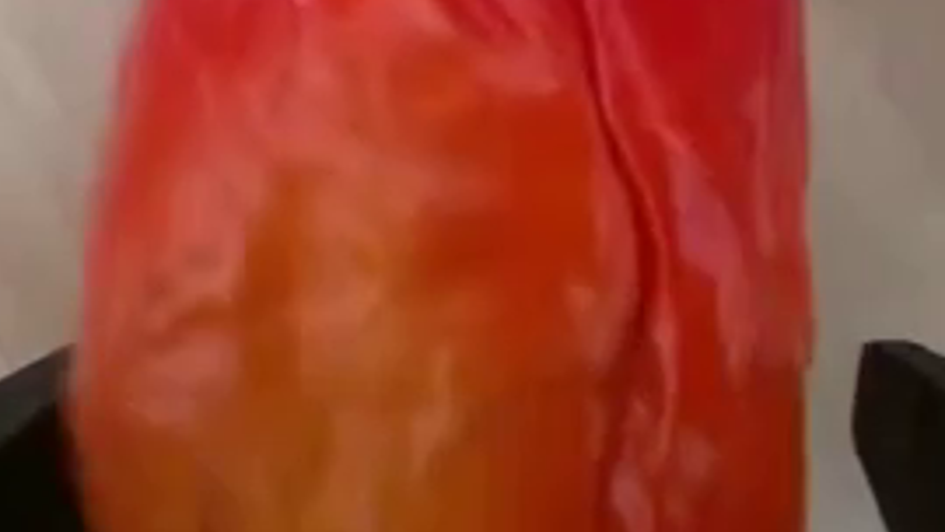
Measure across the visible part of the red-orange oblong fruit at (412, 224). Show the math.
Real span ≈ 5.2 cm
Edge pixels: (96, 224), (803, 224)
Span in the image = 803 - 96 = 707 px
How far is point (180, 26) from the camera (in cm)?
8.4
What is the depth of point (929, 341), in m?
0.12
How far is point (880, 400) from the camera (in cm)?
10.3
